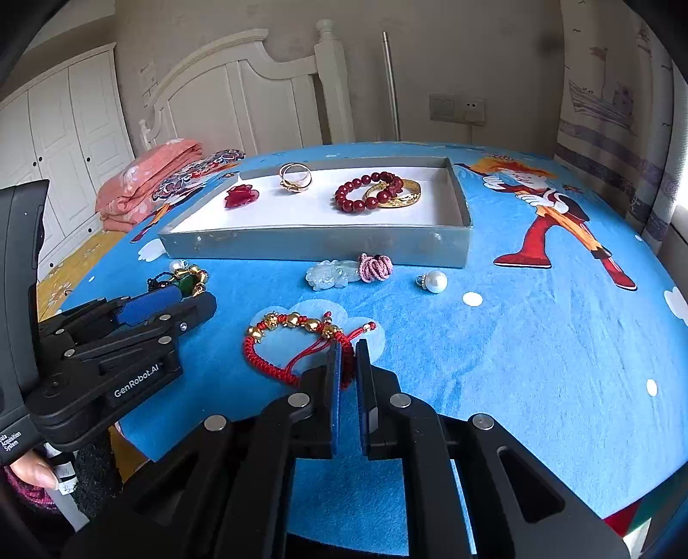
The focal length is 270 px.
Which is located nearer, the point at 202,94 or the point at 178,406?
the point at 178,406

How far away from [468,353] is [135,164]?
1.388 metres

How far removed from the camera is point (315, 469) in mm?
90

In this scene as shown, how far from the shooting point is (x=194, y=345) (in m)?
0.151

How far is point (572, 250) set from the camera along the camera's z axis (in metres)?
0.168

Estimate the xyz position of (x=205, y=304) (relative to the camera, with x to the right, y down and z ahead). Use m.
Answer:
(-0.093, 0.013, 0.158)

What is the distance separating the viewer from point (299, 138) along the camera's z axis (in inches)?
34.17

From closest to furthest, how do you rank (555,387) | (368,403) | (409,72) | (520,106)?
(368,403), (555,387), (520,106), (409,72)

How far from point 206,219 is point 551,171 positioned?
1.798ft

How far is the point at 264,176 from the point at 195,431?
1.148 feet

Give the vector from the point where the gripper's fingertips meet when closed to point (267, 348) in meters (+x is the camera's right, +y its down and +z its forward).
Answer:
(-0.046, 0.000, 0.014)

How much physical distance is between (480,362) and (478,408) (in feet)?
0.083

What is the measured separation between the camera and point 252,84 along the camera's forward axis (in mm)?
773

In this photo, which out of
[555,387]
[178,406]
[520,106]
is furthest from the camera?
[520,106]

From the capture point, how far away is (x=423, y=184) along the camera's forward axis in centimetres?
28.0

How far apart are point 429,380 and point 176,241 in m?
0.250

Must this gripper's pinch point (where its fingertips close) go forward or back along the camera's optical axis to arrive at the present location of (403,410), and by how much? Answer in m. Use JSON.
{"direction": "back", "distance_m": 0.061}

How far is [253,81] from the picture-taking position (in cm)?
76.2

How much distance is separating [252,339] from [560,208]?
33.5 centimetres

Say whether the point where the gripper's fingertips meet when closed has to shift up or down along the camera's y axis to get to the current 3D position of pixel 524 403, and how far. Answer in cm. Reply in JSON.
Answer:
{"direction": "down", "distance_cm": 1.9}

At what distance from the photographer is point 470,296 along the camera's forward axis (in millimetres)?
151

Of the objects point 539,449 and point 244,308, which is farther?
point 244,308

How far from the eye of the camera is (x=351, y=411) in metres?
0.110

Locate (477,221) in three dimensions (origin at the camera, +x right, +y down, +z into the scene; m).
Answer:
(0.119, -0.057, 0.216)

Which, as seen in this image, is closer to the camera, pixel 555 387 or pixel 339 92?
pixel 555 387

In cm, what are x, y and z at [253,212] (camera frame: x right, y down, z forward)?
(-10.7, -8.3, 28.7)

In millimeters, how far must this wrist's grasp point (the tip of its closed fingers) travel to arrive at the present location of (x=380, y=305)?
42
